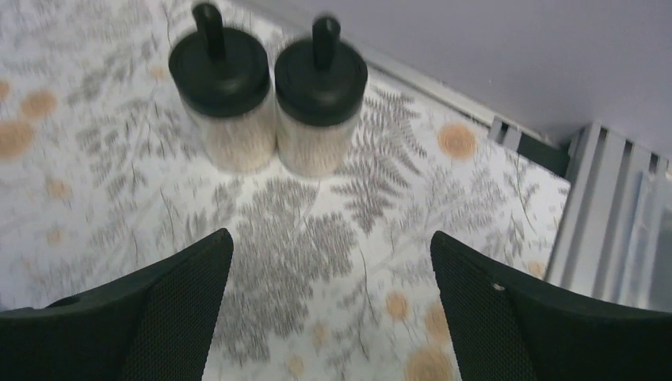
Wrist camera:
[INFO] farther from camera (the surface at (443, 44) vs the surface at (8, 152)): the surface at (443, 44)
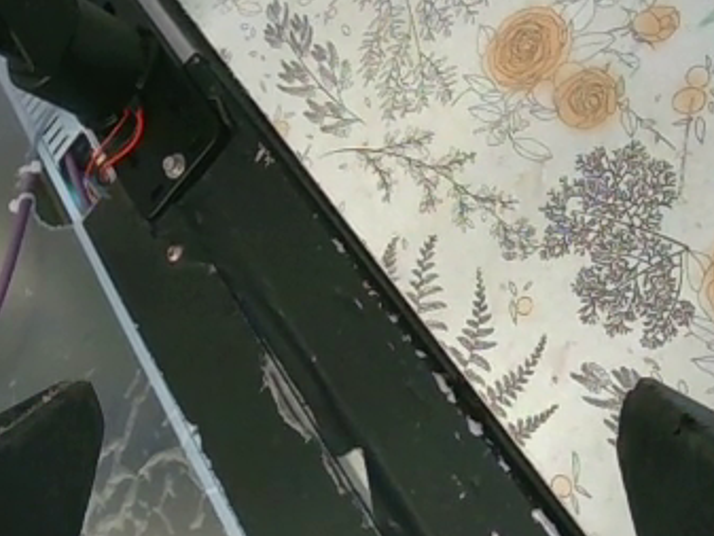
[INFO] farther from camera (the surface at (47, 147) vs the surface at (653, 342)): the surface at (47, 147)
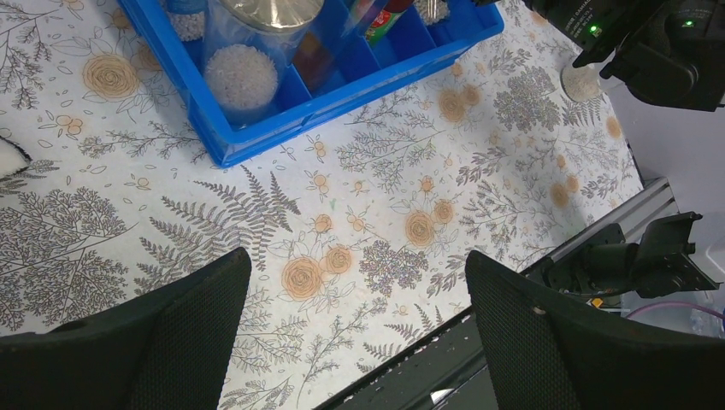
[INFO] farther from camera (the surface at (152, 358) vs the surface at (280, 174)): the surface at (280, 174)
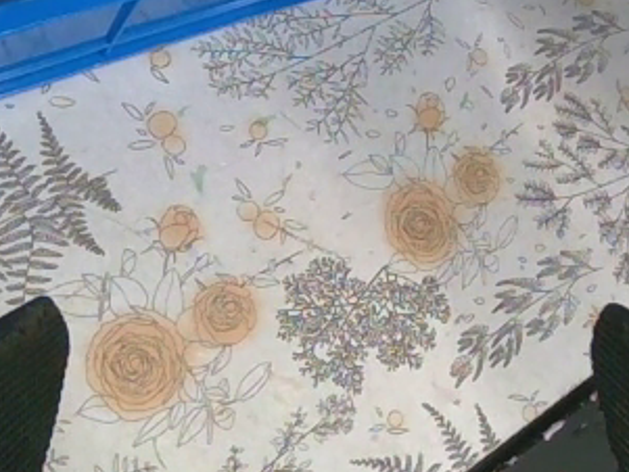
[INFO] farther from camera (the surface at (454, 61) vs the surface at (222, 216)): the surface at (454, 61)
